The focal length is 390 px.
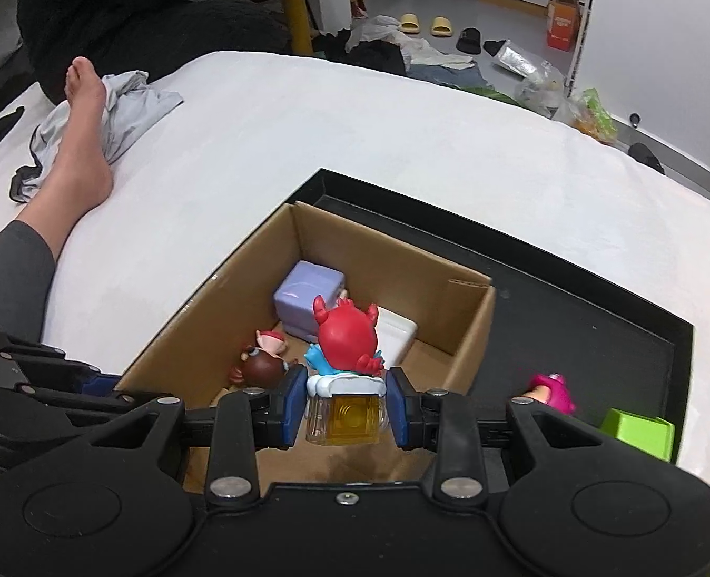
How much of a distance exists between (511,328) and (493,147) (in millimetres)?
248

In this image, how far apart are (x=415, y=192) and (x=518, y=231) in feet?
0.387

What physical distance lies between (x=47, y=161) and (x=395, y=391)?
716 millimetres

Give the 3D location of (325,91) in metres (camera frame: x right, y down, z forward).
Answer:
(-0.044, -0.302, 0.544)

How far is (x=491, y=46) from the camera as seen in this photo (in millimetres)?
1444

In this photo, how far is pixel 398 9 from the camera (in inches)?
72.03

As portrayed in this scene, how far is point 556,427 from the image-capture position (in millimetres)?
77

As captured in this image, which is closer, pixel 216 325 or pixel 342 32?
pixel 216 325

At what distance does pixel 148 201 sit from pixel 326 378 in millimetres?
435

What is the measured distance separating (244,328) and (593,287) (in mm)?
301

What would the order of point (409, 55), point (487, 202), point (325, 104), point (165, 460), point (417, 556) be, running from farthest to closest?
1. point (409, 55)
2. point (325, 104)
3. point (487, 202)
4. point (165, 460)
5. point (417, 556)

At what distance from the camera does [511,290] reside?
33.7 cm

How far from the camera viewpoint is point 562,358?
29.4 centimetres

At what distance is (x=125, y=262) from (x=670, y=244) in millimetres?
631

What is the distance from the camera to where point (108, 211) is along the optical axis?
0.449 meters

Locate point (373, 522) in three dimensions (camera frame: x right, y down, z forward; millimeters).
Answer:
(3, 35, 50)

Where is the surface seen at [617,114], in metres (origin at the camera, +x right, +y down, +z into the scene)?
(0.953, -0.623, 1.075)

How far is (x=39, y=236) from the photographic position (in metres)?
0.369

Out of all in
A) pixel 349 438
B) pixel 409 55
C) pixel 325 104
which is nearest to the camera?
pixel 349 438

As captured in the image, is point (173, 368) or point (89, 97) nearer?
point (173, 368)

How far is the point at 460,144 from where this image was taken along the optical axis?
0.450m

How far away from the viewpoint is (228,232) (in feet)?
1.305

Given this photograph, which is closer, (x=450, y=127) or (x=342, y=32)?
(x=450, y=127)
